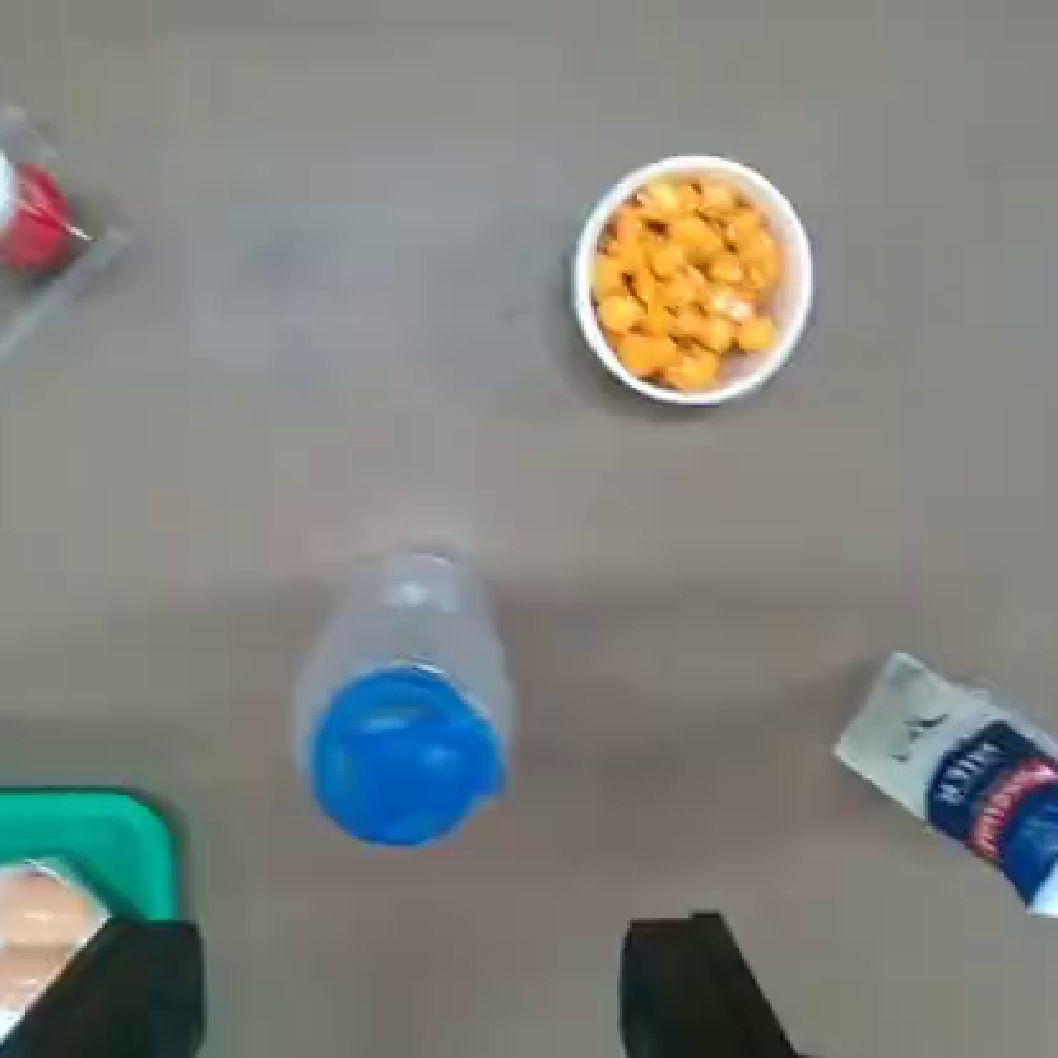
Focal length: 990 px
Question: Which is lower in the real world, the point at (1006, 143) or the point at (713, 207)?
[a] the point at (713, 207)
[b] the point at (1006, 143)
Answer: [b] the point at (1006, 143)

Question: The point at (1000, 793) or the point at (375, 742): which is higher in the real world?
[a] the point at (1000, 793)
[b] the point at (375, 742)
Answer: [b] the point at (375, 742)

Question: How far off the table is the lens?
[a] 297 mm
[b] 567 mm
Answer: [b] 567 mm

